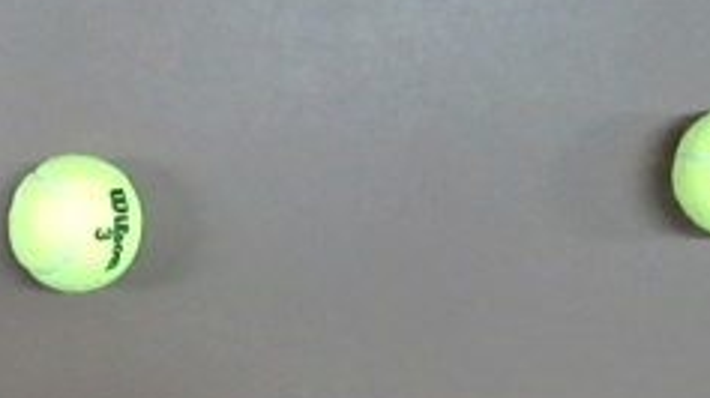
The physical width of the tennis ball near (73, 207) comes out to 6.4 cm.
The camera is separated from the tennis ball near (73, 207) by 55.7 cm.
